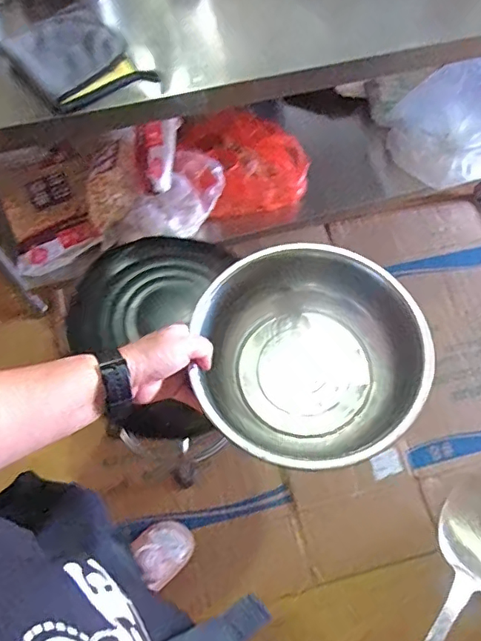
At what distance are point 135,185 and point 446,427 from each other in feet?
3.242

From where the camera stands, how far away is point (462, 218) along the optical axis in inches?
60.84

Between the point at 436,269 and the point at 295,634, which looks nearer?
the point at 295,634

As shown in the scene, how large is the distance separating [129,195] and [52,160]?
0.794 ft

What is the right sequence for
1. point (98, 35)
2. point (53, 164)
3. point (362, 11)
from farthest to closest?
point (53, 164)
point (362, 11)
point (98, 35)

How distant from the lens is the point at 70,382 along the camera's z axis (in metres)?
0.431

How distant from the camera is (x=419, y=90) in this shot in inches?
49.40

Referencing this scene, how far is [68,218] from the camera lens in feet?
4.035

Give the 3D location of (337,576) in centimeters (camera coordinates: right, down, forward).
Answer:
(21.9, 57.7, 123.0)

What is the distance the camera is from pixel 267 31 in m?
1.171

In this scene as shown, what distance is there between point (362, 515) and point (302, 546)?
16.1 cm

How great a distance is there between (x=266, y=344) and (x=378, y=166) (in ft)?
3.427

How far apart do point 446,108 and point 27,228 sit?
42.10 inches

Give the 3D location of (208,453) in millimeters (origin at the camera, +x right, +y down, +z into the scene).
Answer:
(-76, 312, 1261)

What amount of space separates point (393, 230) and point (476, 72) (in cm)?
51.2

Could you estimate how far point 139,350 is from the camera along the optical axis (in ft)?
1.531

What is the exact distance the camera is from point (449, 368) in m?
1.409

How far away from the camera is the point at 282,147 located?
4.121 feet

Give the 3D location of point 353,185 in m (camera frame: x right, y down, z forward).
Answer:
(0.332, -0.396, 1.497)

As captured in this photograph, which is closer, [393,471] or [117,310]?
[117,310]

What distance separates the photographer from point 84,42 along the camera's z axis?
0.714 meters

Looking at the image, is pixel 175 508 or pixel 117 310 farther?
pixel 175 508

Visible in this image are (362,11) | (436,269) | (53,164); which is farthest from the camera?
(436,269)
